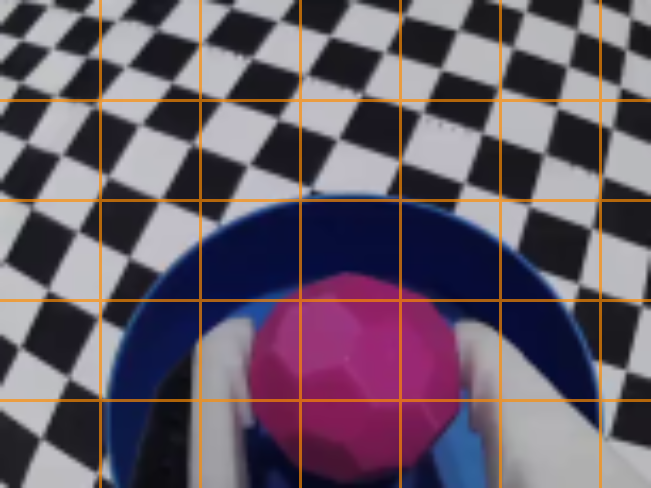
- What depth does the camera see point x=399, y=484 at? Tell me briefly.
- The camera sees point x=399, y=484 at a depth of 15.2 cm.
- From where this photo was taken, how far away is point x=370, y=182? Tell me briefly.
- In camera coordinates, point x=370, y=182 has a depth of 19.1 cm.
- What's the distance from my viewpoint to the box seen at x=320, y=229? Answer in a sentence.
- Measured from the camera, the box seen at x=320, y=229 is 15.4 cm away.
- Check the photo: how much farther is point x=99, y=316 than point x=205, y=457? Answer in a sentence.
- Behind point x=205, y=457, at a greater camera distance, sits point x=99, y=316, by 8.7 cm.
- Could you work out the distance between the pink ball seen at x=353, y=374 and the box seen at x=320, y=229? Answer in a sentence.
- The segment joining the pink ball seen at x=353, y=374 and the box seen at x=320, y=229 has a length of 6.0 cm.
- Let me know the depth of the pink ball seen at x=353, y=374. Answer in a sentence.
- In this image, the depth of the pink ball seen at x=353, y=374 is roughly 9.9 cm.
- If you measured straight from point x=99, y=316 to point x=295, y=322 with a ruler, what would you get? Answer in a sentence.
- Taking depth into account, point x=99, y=316 and point x=295, y=322 are 8.9 cm apart.
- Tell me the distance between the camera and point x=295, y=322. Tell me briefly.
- The range from the camera to point x=295, y=322 is 10.8 cm.
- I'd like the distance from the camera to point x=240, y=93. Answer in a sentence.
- From the viewpoint of this photo, point x=240, y=93 is 20.6 cm away.
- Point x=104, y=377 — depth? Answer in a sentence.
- The estimated depth of point x=104, y=377 from the camera is 16.6 cm.
